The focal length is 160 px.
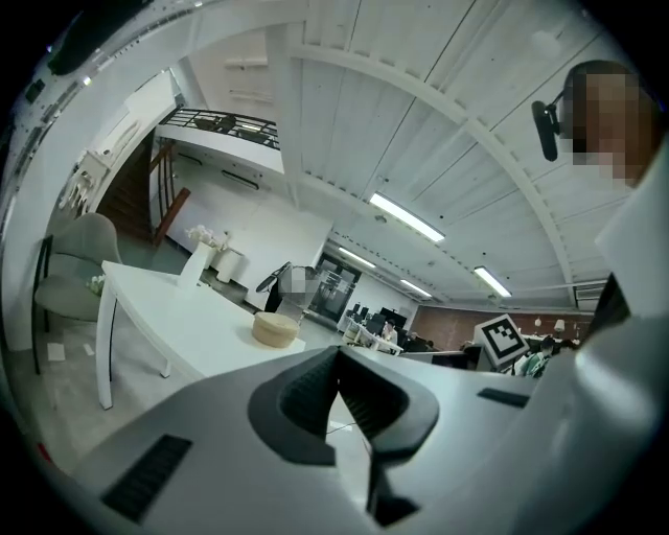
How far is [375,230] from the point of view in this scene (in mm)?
3462

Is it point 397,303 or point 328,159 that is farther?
point 397,303

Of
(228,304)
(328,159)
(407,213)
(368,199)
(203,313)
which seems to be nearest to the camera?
(203,313)

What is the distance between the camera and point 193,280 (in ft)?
1.983

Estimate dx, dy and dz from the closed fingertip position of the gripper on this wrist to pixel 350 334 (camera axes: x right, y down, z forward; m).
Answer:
(0.404, 1.797, 4.023)

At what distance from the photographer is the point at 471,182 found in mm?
1370

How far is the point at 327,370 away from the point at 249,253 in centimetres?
394.6

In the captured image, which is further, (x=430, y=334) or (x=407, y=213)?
(x=430, y=334)

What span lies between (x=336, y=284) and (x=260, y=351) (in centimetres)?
408.3

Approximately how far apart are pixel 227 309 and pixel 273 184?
3761mm

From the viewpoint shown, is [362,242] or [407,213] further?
[362,242]

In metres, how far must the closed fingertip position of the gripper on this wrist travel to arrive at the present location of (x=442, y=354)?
0.165

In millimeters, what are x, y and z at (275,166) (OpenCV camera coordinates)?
(-1158, -1950, 2627)

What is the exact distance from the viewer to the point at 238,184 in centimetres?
356.3

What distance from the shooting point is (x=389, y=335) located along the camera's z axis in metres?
3.226

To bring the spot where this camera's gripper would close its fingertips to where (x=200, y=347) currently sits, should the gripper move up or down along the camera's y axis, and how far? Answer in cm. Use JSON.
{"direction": "down", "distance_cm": 16.4}

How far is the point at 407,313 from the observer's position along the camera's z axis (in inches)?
183.62

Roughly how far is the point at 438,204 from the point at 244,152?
148.01 inches

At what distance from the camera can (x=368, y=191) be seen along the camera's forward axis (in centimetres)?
248.4

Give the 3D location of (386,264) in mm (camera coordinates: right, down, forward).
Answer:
(1502, -86, 4565)

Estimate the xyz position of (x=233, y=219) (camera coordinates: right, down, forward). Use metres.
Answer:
(-2.537, -1.193, 3.444)

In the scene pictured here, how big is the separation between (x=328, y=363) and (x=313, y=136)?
2.608m

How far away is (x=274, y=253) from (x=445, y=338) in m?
5.556

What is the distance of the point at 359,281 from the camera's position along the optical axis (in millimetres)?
4524

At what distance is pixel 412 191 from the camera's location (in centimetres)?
202.9

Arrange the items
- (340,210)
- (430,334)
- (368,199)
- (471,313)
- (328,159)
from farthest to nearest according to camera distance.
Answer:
(430,334)
(471,313)
(340,210)
(368,199)
(328,159)

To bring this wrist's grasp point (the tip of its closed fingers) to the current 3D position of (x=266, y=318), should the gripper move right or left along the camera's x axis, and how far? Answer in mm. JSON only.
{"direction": "left", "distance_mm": 300}
